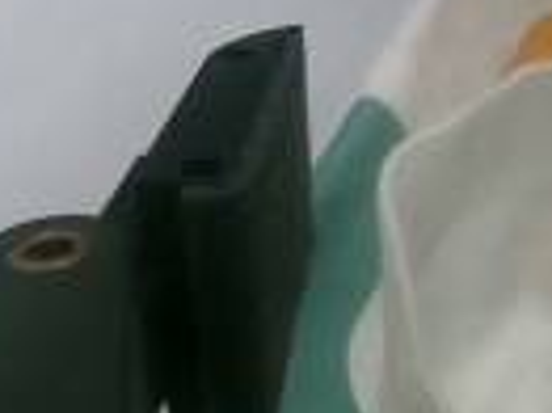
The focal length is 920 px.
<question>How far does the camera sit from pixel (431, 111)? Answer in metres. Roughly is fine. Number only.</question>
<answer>0.26</answer>
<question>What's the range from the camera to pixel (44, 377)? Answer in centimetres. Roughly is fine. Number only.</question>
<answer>7</answer>
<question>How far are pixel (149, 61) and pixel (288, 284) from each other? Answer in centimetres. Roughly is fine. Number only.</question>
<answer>22</answer>
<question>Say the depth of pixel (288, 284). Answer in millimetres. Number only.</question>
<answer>98</answer>
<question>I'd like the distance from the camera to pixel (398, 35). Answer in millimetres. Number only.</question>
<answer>283</answer>
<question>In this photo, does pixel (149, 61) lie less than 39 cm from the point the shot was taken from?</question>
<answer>Yes</answer>
